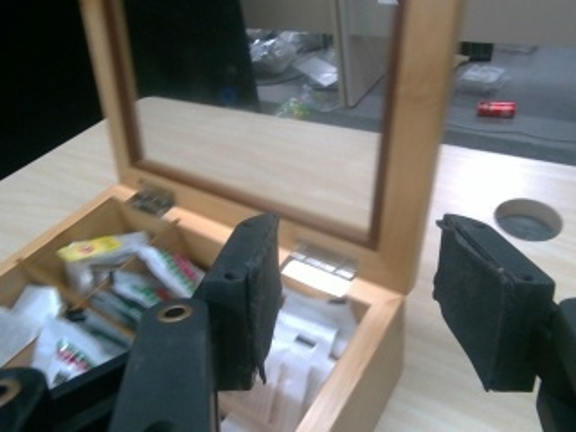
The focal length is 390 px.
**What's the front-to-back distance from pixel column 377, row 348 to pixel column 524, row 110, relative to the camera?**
Around 1.315 meters, I think.

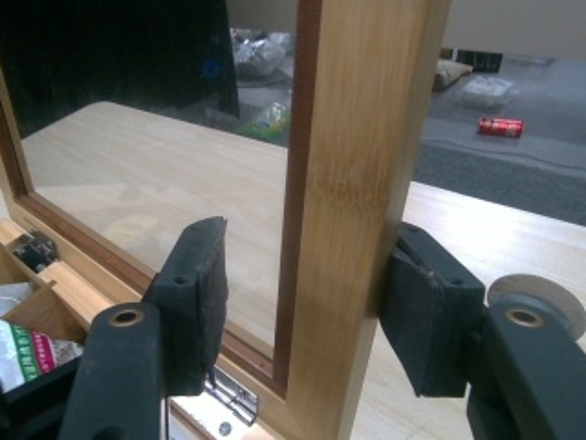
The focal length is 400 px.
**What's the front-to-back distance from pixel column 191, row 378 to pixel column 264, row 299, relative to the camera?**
Around 0.025 meters, I think.

